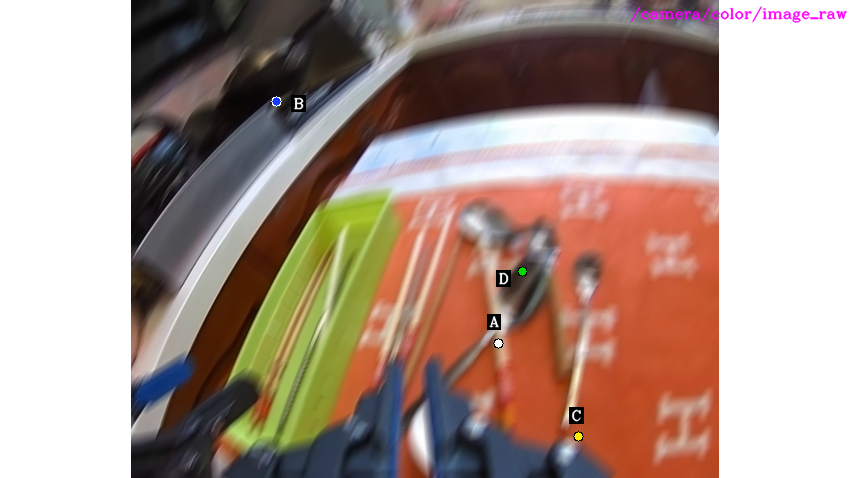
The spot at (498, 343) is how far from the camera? Approximately 21.1 cm.
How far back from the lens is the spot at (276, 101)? Approximately 67.6 cm.
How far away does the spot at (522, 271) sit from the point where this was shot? Approximately 23.4 cm.
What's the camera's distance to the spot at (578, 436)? Approximately 14.8 cm.
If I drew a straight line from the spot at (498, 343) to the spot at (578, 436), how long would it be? Approximately 9.3 cm.
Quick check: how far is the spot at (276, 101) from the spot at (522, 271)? Approximately 76.1 cm.
